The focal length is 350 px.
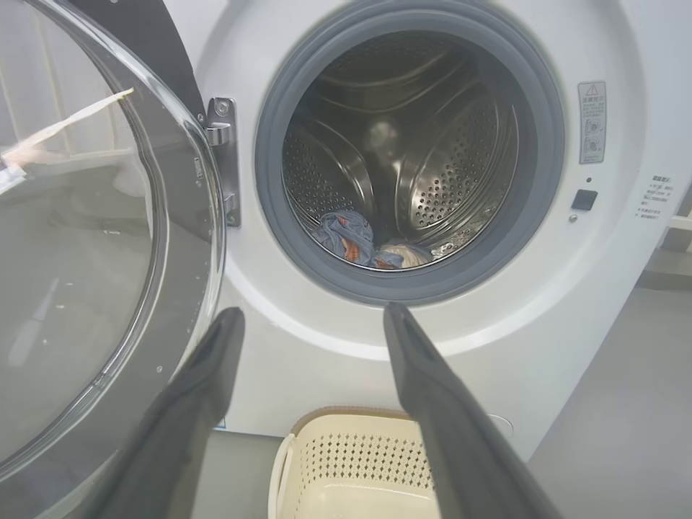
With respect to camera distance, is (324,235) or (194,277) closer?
(194,277)

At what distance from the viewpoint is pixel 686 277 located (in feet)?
4.357

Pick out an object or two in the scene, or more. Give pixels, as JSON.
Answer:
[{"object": "open door", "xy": [7, 238]}]

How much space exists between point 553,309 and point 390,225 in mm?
388

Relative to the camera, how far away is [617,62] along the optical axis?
34.7cm

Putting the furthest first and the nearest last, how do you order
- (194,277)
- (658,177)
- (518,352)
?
(518,352)
(658,177)
(194,277)

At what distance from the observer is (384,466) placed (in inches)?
21.27

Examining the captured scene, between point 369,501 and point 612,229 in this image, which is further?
point 369,501

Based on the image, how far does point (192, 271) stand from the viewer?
0.884ft

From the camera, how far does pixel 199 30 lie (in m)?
0.325

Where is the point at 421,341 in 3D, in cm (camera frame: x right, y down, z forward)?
(1.9, 2.0, 8.6)

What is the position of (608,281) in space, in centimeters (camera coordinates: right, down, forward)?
(31.7, 2.7, 43.3)

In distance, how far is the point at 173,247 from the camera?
0.916ft

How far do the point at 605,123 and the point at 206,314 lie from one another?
1.429 feet

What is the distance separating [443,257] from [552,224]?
0.131m

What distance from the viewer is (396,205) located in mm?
763

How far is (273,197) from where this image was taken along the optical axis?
1.352ft

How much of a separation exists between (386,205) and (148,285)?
1.830 feet
